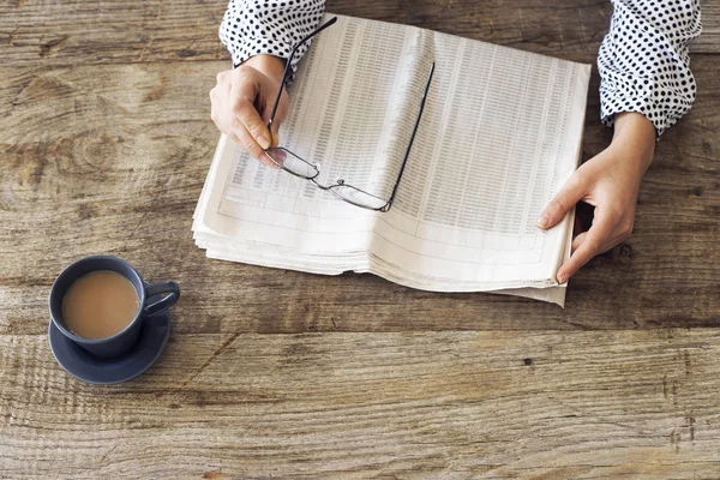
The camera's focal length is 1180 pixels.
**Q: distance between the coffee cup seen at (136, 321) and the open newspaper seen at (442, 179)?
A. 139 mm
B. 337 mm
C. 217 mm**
B

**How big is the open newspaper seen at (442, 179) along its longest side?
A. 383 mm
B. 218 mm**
A

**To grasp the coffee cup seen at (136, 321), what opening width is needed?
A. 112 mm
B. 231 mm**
A

